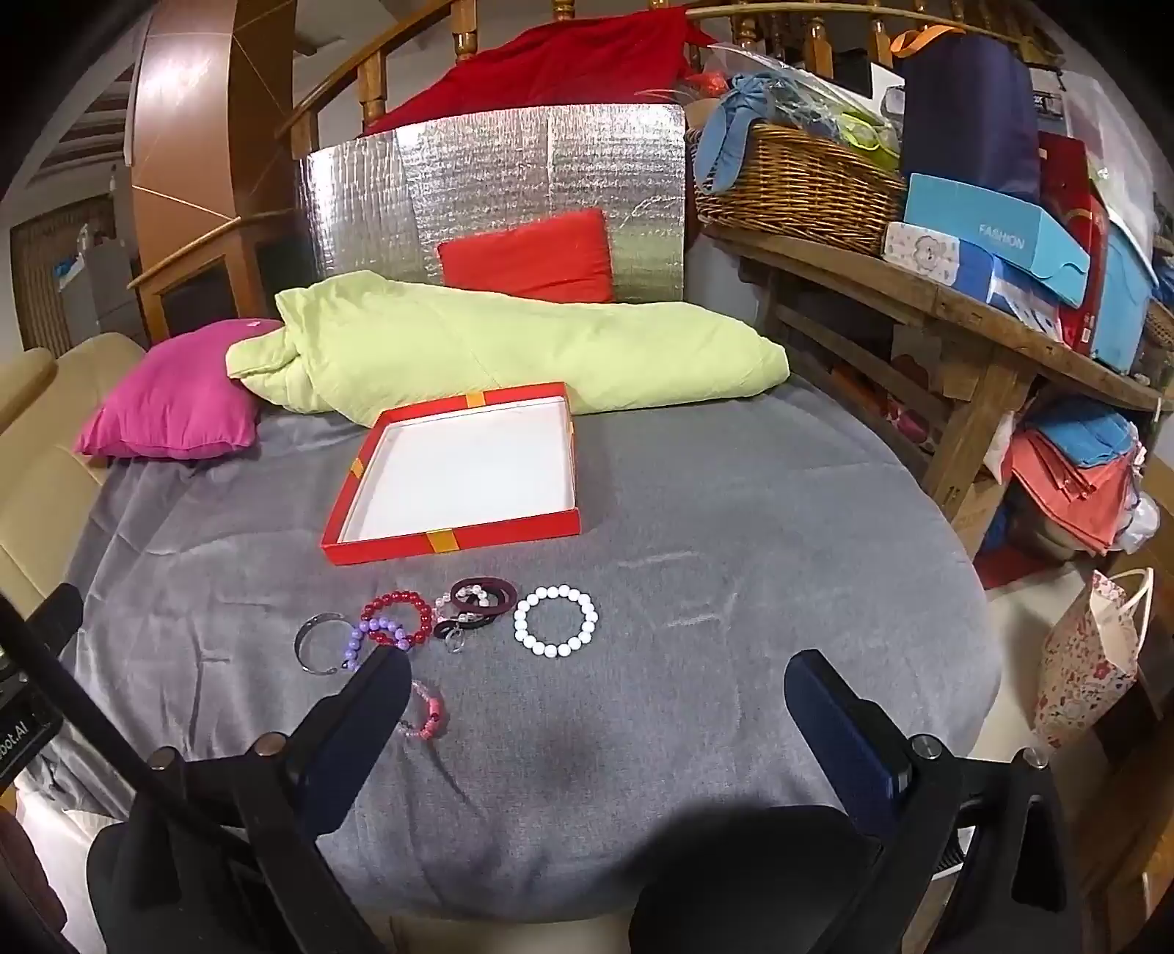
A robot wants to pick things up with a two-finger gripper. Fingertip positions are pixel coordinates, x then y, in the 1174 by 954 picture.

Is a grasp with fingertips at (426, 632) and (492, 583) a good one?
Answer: Yes

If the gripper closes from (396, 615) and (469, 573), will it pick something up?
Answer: No

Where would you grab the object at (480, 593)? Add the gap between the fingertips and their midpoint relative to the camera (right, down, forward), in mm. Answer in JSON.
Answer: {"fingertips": [[425, 641], [498, 580]], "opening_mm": 81, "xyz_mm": [-106, 74, 347]}

